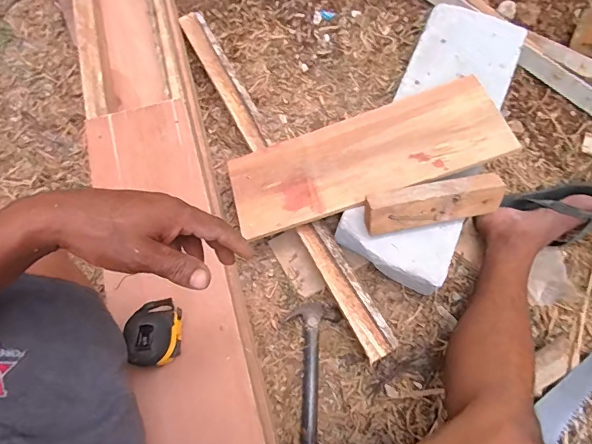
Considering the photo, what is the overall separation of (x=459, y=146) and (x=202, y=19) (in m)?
0.697

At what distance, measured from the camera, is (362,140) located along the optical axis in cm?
77.6

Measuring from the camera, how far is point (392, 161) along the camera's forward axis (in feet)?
2.454

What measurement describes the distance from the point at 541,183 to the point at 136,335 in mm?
848

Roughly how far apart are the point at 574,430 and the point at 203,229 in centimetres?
75.0

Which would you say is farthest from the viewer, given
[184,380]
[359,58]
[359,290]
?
[359,58]

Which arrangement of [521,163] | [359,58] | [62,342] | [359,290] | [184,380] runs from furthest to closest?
[359,58] > [521,163] > [359,290] > [184,380] > [62,342]

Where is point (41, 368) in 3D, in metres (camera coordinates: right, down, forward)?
(-0.232, 0.133, 0.372)

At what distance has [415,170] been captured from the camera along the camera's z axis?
72.9 centimetres

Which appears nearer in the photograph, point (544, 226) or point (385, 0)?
point (544, 226)

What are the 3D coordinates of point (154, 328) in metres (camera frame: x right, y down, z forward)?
(-0.199, 0.149, 0.574)

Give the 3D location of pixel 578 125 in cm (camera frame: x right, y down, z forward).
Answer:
(64.9, -22.2, 94.0)

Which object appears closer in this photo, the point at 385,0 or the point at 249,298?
the point at 249,298

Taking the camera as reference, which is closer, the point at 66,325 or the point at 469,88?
the point at 66,325

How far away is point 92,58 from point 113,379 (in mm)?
672

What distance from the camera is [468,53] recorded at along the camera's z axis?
871 mm

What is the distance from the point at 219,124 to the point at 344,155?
0.328 m

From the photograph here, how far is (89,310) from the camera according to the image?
16.28 inches

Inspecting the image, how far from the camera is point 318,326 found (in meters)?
0.747

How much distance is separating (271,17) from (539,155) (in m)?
0.723

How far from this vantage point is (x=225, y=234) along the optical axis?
344 millimetres

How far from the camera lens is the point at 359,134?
783 mm

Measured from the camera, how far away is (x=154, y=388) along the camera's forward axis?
1.899 ft
